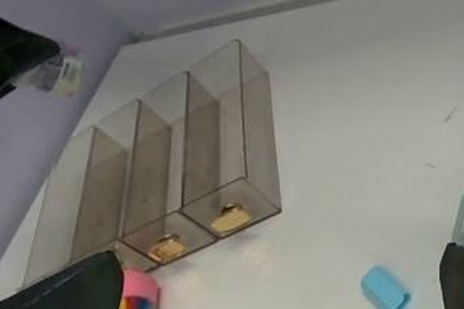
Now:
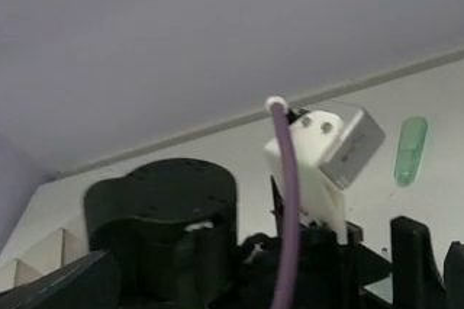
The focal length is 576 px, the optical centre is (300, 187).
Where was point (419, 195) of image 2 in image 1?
out of view
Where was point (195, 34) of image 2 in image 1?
out of view
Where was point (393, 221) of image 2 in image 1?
moved
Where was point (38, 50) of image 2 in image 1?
out of view
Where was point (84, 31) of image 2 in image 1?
out of view
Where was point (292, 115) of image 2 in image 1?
moved
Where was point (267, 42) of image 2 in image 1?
out of view
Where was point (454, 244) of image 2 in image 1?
on the gripper
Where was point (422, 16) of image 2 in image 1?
out of view
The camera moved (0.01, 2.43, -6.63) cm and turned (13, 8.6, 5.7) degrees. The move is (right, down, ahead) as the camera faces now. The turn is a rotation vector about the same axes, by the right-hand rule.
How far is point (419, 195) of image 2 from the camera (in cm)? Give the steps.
In image 1: out of view, so can't triangulate
Depth by eye ≈ 56.4 cm
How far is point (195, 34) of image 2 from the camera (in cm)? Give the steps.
In image 1: out of view, so can't triangulate
Depth by eye ≈ 76.1 cm
